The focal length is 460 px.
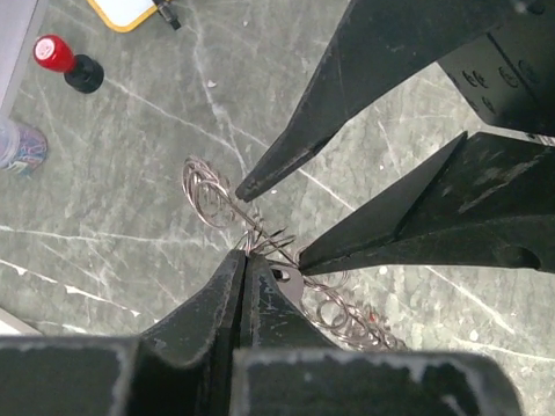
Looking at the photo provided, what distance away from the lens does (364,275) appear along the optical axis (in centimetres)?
42.8

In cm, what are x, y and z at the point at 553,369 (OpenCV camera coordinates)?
(23.2, 13.5, 38.3)

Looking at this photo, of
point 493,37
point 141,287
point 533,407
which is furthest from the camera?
point 141,287

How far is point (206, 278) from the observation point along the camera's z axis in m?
0.464

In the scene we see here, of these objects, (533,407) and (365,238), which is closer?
(365,238)

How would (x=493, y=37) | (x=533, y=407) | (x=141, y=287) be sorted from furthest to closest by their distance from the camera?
(x=141, y=287) → (x=533, y=407) → (x=493, y=37)

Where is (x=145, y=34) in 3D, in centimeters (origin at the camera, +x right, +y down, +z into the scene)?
(-15.4, -20.2, 52.2)

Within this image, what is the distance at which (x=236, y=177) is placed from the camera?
47.1 centimetres

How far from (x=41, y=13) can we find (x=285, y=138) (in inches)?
23.11

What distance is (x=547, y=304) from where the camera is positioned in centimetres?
39.0

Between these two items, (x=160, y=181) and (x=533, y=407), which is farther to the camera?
(x=160, y=181)

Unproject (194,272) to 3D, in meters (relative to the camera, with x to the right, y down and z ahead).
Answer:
(-0.086, 0.067, 0.468)

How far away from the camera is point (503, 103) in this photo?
0.430 feet

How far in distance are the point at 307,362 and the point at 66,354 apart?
0.018 meters

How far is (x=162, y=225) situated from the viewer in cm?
48.3

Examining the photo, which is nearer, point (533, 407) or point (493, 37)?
point (493, 37)

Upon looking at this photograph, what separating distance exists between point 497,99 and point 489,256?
0.165 feet

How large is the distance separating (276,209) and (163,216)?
12.4 cm

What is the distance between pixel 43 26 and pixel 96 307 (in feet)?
1.175

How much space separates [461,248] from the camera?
0.114 metres

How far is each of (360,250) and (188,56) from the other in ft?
1.407

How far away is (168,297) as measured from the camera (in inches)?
18.55

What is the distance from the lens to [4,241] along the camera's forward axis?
1.730 feet
